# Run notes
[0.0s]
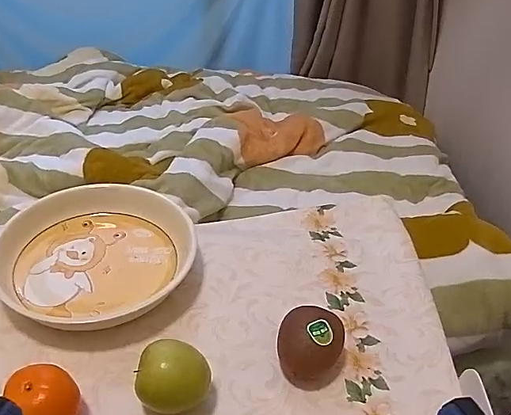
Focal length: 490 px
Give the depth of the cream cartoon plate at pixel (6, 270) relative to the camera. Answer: 16.5 inches
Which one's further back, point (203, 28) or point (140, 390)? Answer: Point (203, 28)
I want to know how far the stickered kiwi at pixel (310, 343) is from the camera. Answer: 14.0 inches
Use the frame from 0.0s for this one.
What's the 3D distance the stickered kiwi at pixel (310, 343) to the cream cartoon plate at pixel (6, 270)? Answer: 11.5 inches
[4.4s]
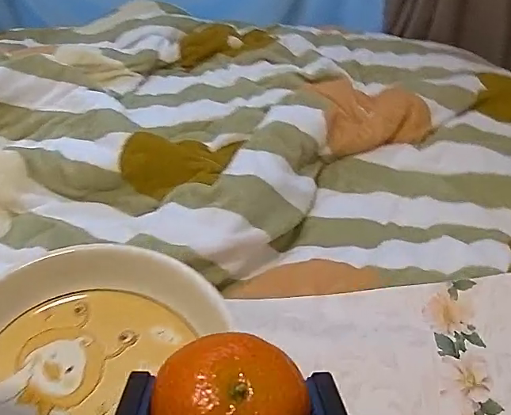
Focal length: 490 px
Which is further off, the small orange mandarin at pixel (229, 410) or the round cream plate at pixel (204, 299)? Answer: The round cream plate
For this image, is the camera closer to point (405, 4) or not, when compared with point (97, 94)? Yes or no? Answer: No
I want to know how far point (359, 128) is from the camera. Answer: 30.9 inches
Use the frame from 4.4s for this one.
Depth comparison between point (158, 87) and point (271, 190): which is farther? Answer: Point (158, 87)
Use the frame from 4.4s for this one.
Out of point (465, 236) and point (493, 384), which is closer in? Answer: Point (493, 384)
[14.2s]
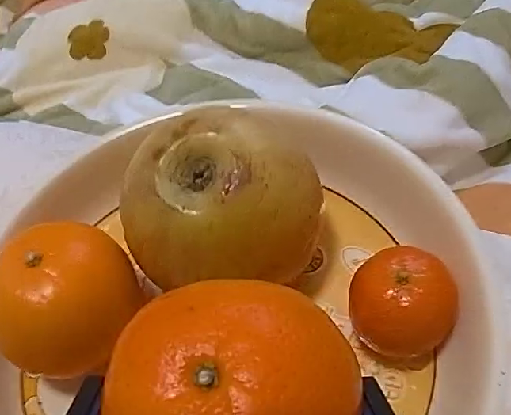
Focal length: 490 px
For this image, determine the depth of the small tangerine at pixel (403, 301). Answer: 5.8 inches
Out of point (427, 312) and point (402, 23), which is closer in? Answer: Point (427, 312)
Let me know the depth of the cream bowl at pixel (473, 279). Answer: 5.9 inches
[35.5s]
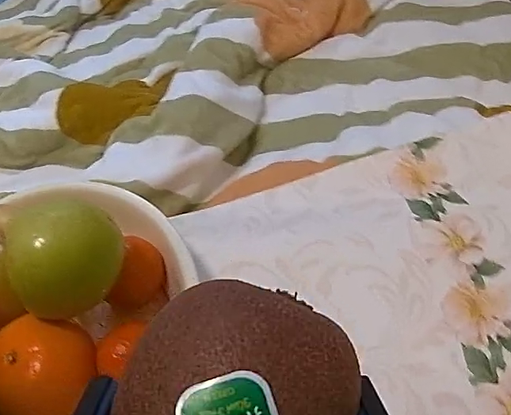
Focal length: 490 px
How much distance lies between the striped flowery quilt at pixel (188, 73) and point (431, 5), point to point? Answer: 17.9 inches
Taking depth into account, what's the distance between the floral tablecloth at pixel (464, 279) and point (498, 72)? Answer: 20.5 inches
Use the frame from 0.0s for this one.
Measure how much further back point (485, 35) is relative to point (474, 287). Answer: 19.0 inches
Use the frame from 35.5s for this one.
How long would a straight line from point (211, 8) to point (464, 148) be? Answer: 24.8 inches
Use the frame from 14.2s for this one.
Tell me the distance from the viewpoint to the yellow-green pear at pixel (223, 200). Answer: 5.7 inches
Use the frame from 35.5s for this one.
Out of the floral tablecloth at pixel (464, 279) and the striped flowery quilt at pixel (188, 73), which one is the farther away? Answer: The striped flowery quilt
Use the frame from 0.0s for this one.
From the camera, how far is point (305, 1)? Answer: 57.1 inches
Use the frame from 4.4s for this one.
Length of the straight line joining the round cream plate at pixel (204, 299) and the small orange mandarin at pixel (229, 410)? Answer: 7.8 inches
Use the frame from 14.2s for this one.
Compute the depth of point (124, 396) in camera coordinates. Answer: 3.5 inches
